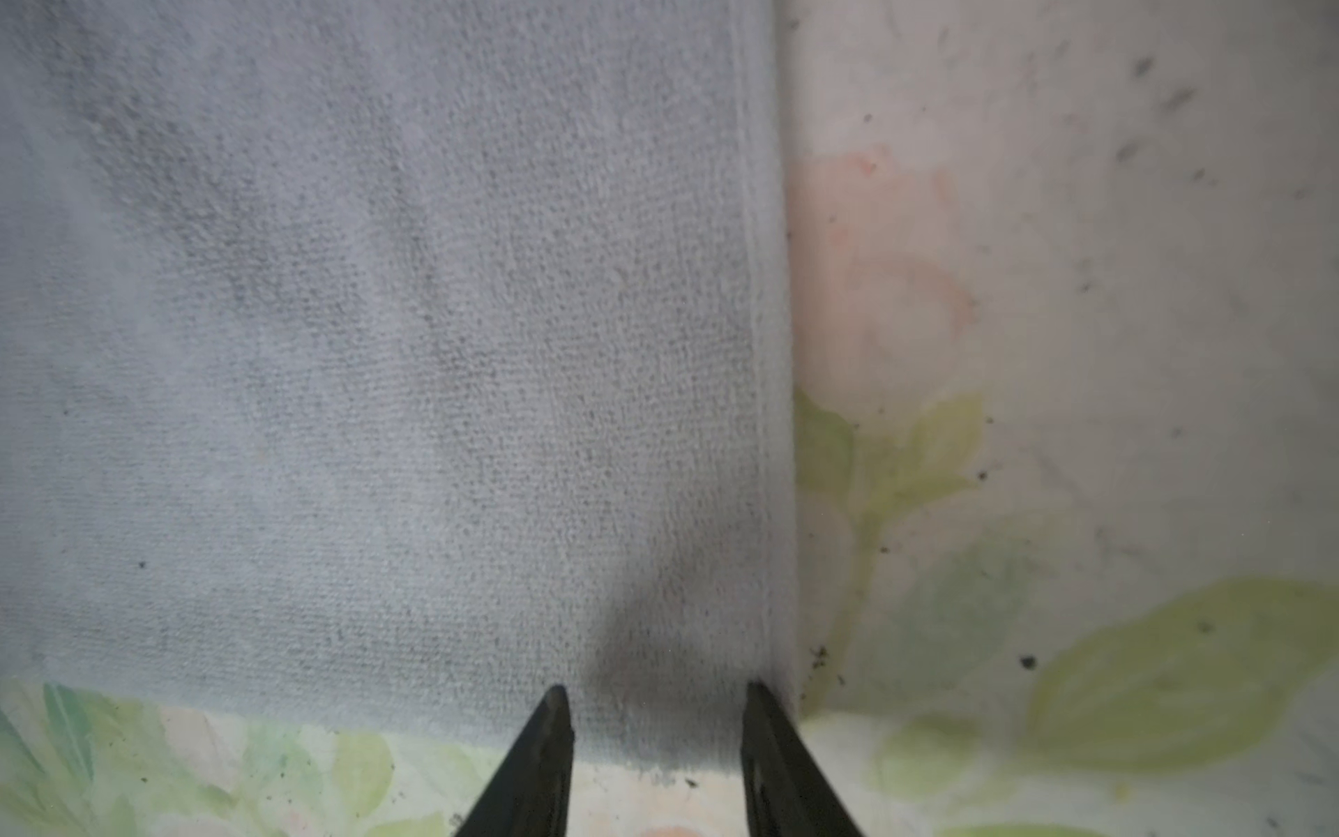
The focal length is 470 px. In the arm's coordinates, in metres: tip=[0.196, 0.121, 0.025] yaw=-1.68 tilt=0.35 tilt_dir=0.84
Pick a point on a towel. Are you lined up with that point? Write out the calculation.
Towel: pixel (397, 469)
Spot straight below the gripper: (667, 667)
Error right in the image ≈ -0.056 m
Error up in the image ≈ 0.042 m
Image right, in the arm's axes = (cos(yaw), sin(yaw)) = (cos(-1.68), sin(-1.68)) = (-0.109, -0.994)
Image up, in the arm's axes = (-sin(yaw), cos(yaw)) = (0.994, -0.109)
Move = error right × image right + error up × image up = -0.056 × (-0.109, -0.994) + 0.042 × (0.994, -0.109) = (0.048, 0.051) m
Target = tip + move = (0.196, 0.121) + (0.048, 0.051) = (0.244, 0.172) m
Length of the move = √(0.048² + 0.051²) = 0.070 m
Lined up (within 0.02 m)? 0.070 ≥ 0.02, so no
